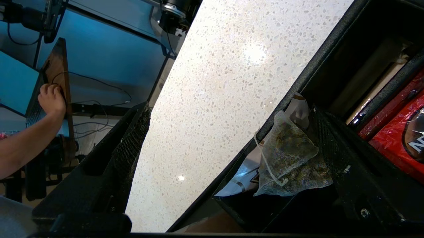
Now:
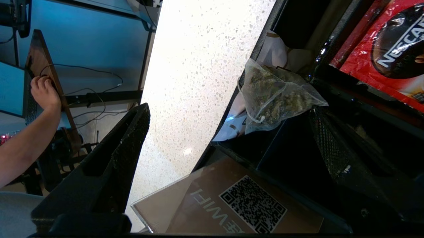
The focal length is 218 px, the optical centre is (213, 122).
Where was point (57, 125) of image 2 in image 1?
[56, 131]
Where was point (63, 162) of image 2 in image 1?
[51, 170]
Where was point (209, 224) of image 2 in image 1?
out of view
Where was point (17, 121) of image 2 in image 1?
[18, 120]
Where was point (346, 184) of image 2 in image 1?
on the gripper
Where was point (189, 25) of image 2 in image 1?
[208, 63]
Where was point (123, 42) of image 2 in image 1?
[139, 61]
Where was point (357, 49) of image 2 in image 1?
[388, 126]
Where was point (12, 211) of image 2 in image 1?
out of view
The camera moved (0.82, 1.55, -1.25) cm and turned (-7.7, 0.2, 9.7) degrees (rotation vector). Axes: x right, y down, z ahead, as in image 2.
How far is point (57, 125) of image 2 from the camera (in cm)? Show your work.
Same point in image 1: (56, 131)
Lens distortion: small
Without the rotation = (56, 131) rotated by (7.7, -0.2, -9.7) degrees = (57, 128)
Parallax in y = 128 − 125 = 3 px, too small to triangulate
Estimated depth ≈ 78.6 cm
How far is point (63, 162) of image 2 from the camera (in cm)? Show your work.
Same point in image 1: (51, 170)
Lens distortion: small
Without the rotation = (51, 170) rotated by (7.7, -0.2, -9.7) degrees = (62, 166)
Parallax in y = 166 − 162 = 4 px, too small to triangulate
Estimated depth ≈ 86.7 cm
